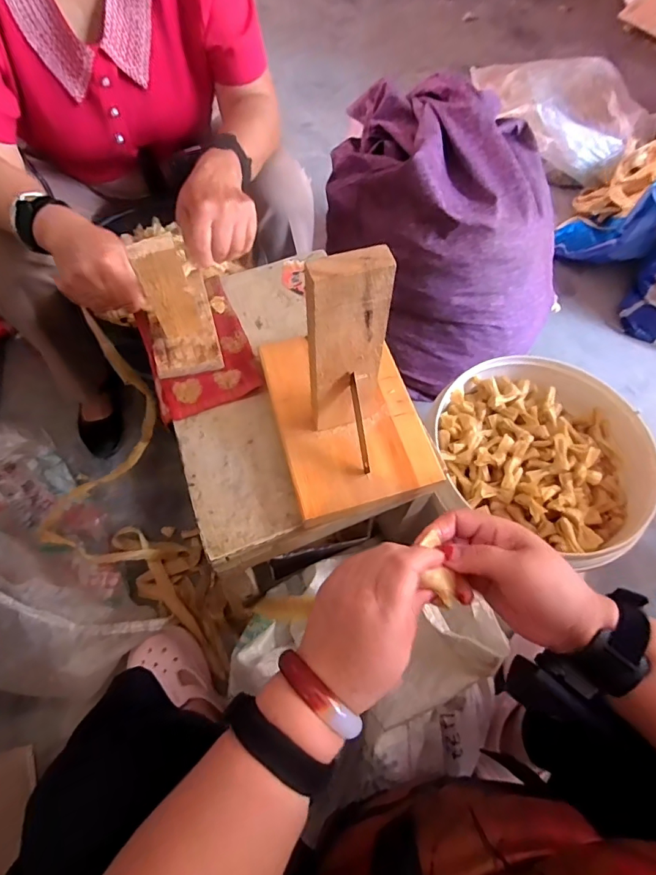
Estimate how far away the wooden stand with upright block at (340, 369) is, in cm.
39.2
